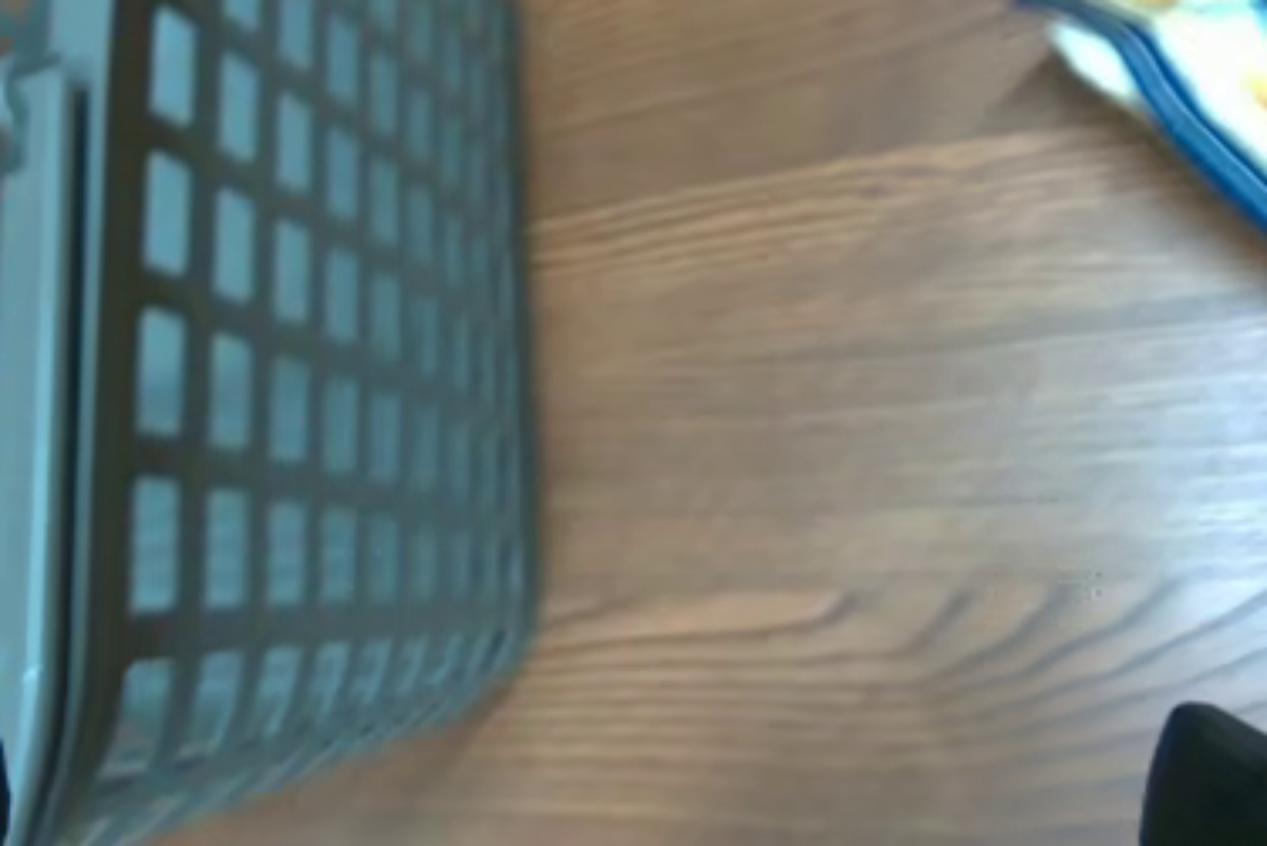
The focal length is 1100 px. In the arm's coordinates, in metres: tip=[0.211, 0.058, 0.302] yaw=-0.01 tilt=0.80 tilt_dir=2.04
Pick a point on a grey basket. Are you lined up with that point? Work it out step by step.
Grey basket: pixel (1, 372)
Going straight down, the gripper lands at: (944, 674)
Error right in the picture ≈ -0.125 m
Error up in the picture ≈ 0.056 m
Picture right, in the arm's axes = (cos(yaw), sin(yaw)) = (cos(-0.01), sin(-0.01)) = (1.000, -0.010)
Picture up, in the arm's axes = (-sin(yaw), cos(yaw)) = (0.010, 1.000)
Move = error right * picture right + error up * picture up = -0.125 * (1.000, -0.010) + 0.056 * (0.010, 1.000) = (-0.124, 0.057) m
Target = tip + move = (0.211, 0.058) + (-0.124, 0.057) = (0.087, 0.115) m
Length of the move = sqrt((-0.124)^2 + 0.057^2) = 0.136 m
Lined up (within 0.02 m)? 0.136 >= 0.02, so no
